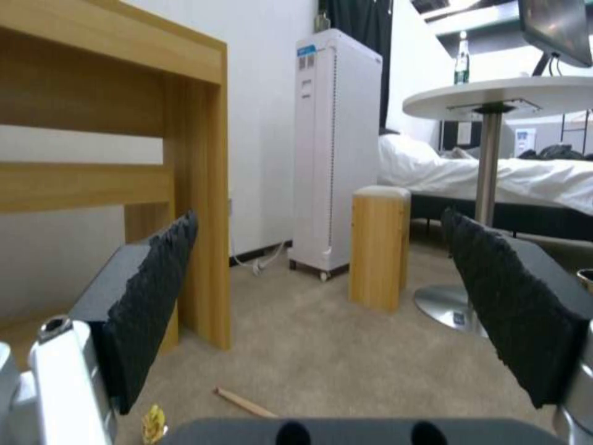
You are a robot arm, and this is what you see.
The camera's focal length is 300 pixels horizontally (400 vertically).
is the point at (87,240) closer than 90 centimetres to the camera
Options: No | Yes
No
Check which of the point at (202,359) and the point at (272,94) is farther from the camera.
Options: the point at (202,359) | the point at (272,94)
the point at (272,94)
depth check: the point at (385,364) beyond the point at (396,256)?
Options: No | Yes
No
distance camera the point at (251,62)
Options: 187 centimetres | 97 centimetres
187 centimetres
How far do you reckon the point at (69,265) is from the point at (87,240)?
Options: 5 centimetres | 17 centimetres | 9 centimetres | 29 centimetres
9 centimetres
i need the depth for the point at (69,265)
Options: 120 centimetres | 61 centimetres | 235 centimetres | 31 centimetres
120 centimetres
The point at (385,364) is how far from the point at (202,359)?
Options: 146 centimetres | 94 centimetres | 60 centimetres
60 centimetres
